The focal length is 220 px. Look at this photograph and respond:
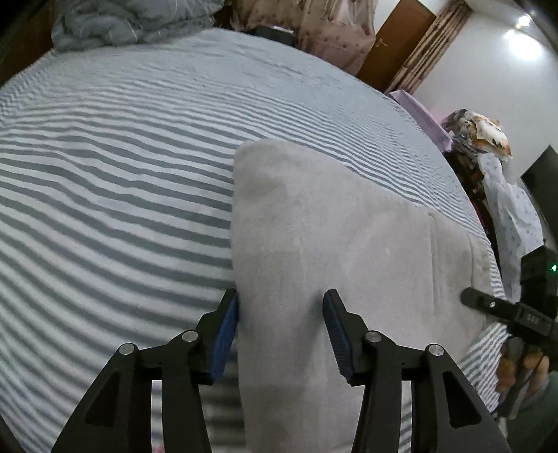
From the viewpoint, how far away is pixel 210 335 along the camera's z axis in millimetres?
72

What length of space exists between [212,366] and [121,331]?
83mm

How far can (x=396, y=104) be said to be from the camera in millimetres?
1076

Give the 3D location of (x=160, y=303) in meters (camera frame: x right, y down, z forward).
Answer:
(-0.074, 0.047, 0.117)

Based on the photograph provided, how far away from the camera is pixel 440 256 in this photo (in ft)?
0.511

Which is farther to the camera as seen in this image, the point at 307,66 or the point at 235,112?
the point at 307,66

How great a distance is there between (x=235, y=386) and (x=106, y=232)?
13.6 cm

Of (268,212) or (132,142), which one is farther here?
(132,142)

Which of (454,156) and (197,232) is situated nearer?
(197,232)

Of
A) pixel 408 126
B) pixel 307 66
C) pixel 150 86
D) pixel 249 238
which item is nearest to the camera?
pixel 249 238

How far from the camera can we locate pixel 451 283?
0.477ft

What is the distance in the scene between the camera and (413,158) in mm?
498

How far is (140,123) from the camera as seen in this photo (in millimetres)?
190

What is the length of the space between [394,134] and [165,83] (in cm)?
58.8

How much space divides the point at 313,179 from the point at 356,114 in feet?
1.481

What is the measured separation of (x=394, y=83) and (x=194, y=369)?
12.082 ft

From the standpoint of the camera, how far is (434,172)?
21.72 inches

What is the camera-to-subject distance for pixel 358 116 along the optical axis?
1.554 feet

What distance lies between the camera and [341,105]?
0.471 m

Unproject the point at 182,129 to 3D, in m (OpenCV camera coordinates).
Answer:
(-0.106, -0.108, 0.208)

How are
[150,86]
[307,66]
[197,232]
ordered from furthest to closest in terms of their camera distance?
[307,66] > [150,86] > [197,232]

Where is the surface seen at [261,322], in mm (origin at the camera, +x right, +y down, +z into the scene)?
(-9, 49, 105)

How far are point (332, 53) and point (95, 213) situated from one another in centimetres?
334.1
